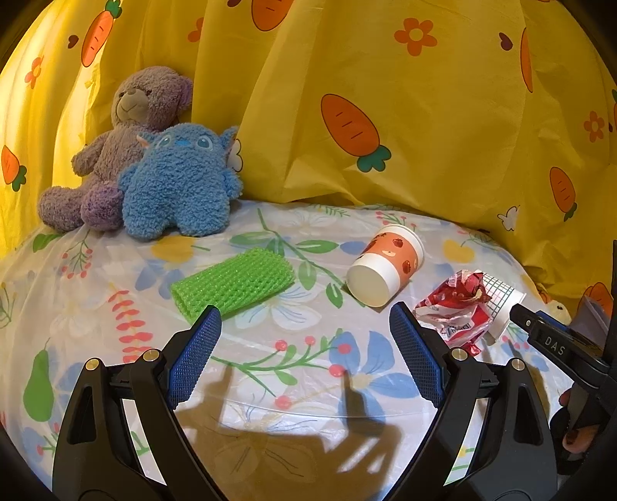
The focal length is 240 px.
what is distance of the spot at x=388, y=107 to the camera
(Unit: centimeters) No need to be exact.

It's 34 cm away.

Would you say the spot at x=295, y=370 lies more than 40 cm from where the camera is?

no

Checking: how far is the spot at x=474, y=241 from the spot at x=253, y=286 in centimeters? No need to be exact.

39 cm

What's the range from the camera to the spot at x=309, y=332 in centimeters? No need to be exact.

21 cm, roughly.

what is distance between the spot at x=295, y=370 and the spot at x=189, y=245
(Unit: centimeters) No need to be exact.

It comes to 21 cm.

